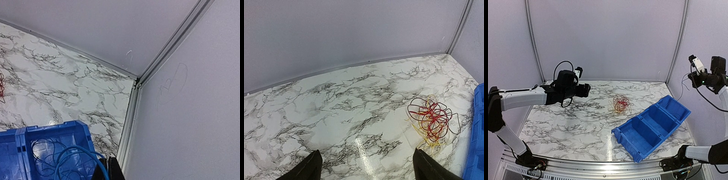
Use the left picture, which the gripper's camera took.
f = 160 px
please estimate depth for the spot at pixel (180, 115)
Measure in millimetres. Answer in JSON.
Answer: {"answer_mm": 344}
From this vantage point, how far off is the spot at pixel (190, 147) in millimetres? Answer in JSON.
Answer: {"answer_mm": 269}
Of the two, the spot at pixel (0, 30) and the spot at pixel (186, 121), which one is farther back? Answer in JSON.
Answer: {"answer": "spot at pixel (0, 30)"}
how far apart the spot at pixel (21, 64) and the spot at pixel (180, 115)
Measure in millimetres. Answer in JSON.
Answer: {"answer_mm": 523}
